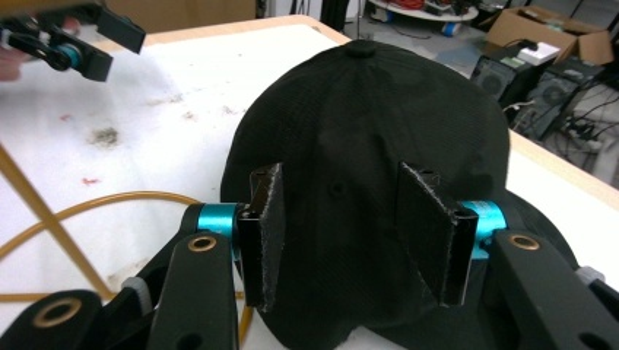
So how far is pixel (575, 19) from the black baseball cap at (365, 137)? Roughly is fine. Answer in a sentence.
It's about 323 centimeters.
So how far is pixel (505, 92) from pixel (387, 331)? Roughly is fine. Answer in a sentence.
It's about 144 centimeters.
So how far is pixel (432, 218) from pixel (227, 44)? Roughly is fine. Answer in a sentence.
It's about 43 centimeters.
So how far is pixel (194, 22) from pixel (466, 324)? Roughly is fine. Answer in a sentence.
It's about 198 centimeters.
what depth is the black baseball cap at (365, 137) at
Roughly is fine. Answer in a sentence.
The depth is 13 centimeters.
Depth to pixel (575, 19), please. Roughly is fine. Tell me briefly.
Roughly 239 centimeters.
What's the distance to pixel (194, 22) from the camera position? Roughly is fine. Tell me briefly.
About 176 centimeters from the camera.
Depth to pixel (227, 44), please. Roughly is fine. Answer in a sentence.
It's about 44 centimeters away.
